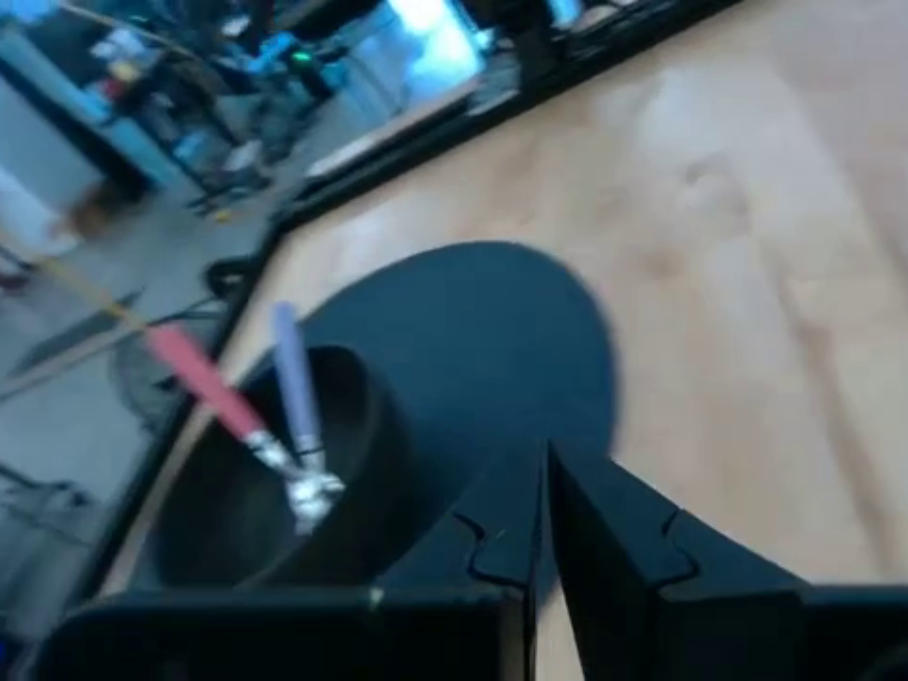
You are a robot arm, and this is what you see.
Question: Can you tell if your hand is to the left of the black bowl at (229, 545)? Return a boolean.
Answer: false

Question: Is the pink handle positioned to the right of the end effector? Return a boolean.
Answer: false

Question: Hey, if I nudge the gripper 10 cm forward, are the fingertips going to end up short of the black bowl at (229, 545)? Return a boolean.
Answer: true

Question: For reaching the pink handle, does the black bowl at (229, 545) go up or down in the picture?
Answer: up

